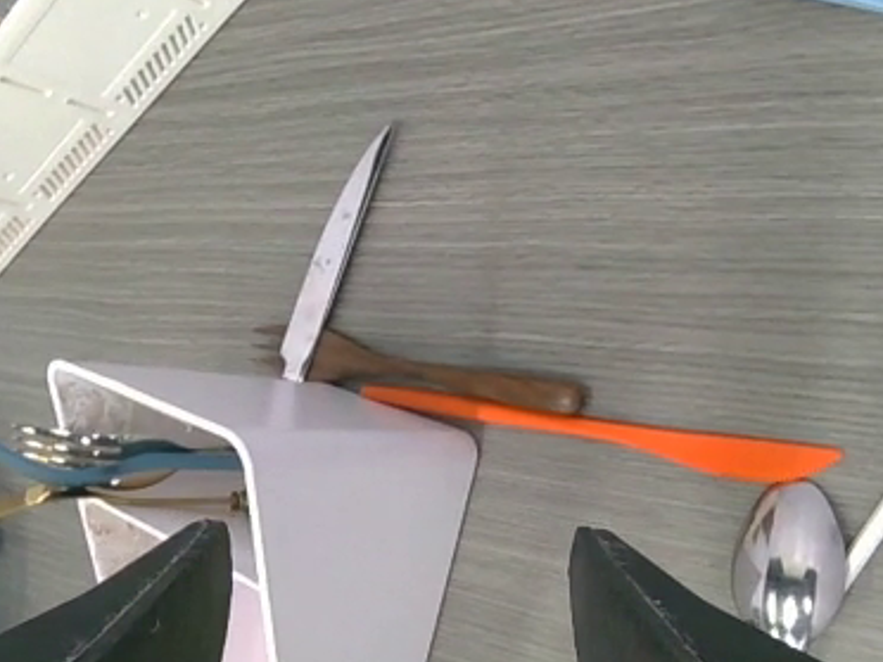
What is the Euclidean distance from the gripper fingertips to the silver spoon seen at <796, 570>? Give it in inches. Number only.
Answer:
7.8
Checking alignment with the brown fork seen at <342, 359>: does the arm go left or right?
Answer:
left
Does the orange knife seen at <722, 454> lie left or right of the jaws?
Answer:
right
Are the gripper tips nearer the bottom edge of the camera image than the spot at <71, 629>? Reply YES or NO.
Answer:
NO.
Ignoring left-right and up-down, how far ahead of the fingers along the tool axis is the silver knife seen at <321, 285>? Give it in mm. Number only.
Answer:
226
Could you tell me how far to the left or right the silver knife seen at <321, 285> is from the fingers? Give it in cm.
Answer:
3.8 to the left
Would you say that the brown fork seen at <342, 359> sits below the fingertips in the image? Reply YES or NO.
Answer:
NO.
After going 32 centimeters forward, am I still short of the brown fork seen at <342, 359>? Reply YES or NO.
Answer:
NO.
